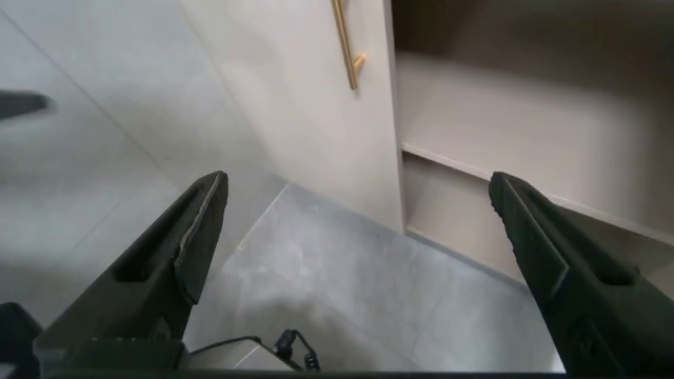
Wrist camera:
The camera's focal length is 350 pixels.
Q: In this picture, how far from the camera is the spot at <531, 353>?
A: 712 mm.
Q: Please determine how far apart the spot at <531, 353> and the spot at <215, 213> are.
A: 821 mm.
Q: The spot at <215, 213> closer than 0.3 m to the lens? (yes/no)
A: Yes.
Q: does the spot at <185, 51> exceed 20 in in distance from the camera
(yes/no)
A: Yes.
